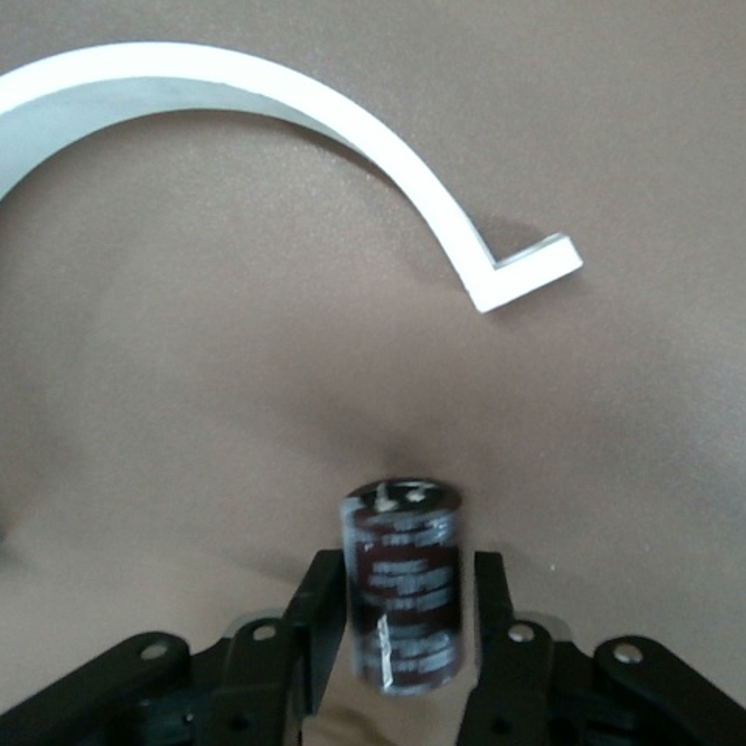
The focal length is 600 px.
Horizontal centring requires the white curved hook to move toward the right.
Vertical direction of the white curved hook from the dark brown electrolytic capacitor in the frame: up
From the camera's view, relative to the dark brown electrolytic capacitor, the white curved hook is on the left.
